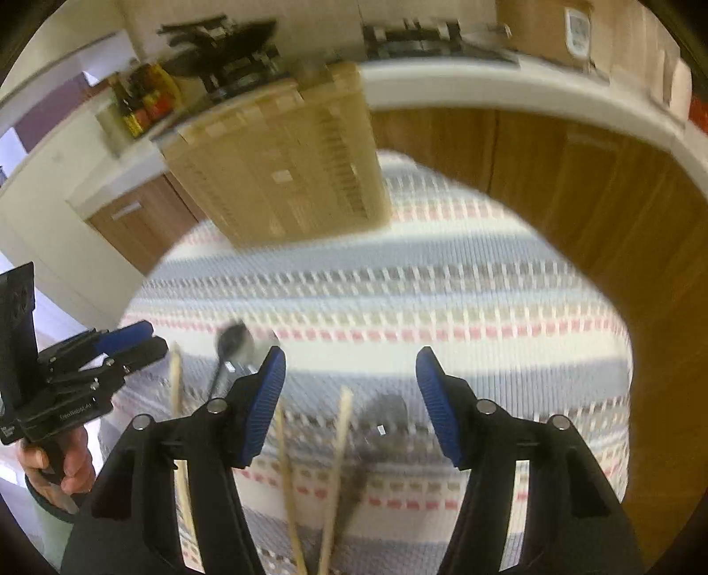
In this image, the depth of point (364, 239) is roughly 26 centimeters.
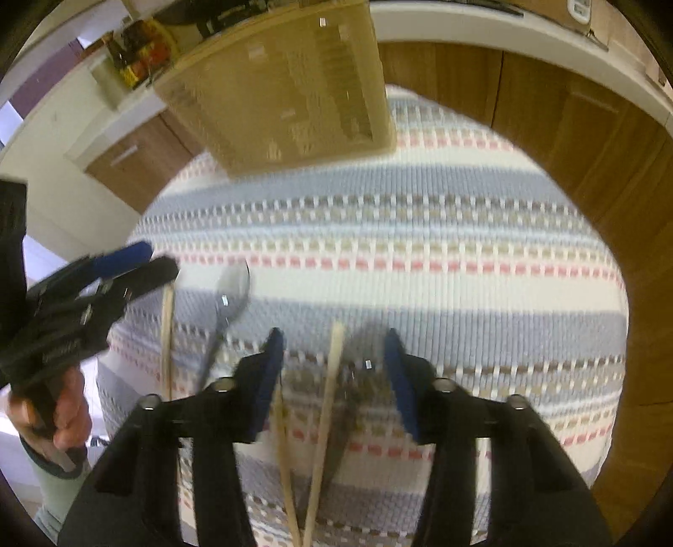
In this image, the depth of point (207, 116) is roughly 18 centimeters.
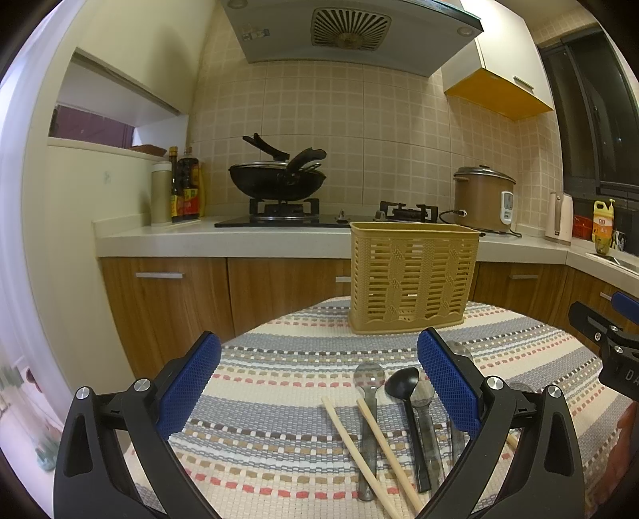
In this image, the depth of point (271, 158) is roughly 98 centimeters.
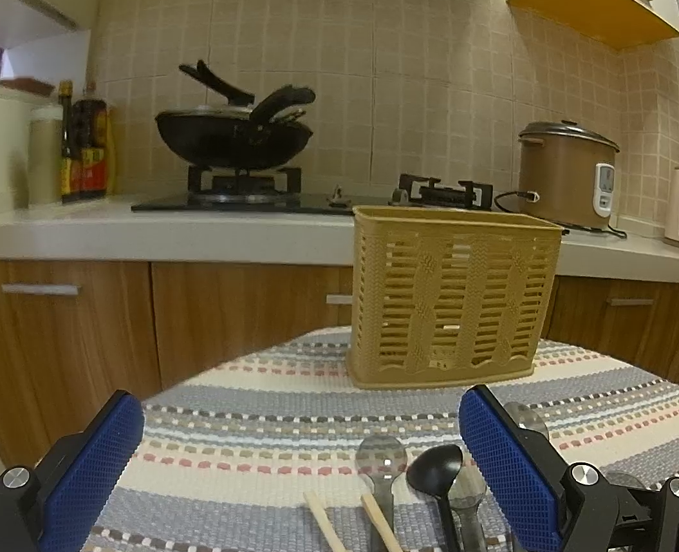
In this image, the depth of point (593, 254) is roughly 54 centimeters.
